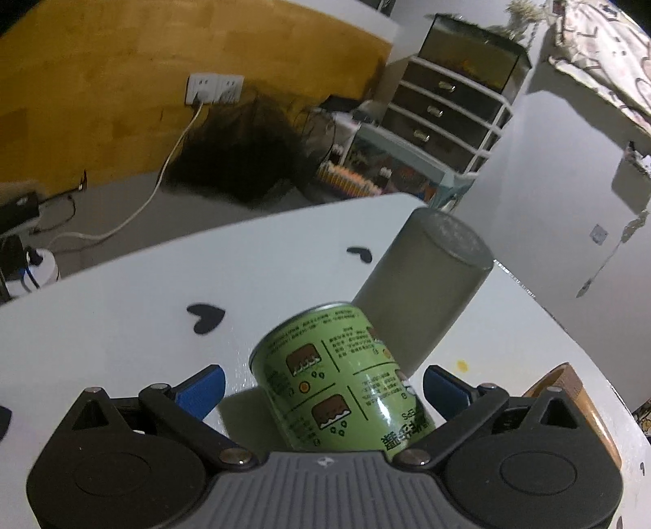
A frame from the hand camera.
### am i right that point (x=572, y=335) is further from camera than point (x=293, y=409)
yes

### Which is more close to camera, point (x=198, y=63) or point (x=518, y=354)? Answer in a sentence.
The nearer one is point (x=518, y=354).

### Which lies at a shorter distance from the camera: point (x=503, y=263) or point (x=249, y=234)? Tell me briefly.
Going with point (x=249, y=234).

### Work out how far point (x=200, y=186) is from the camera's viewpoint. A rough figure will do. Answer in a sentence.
The camera is 692mm from point (x=200, y=186).

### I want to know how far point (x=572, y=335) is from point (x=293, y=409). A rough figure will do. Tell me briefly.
Estimated: 1144mm.

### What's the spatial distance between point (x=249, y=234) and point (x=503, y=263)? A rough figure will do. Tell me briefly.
Roughly 978mm in a straight line.

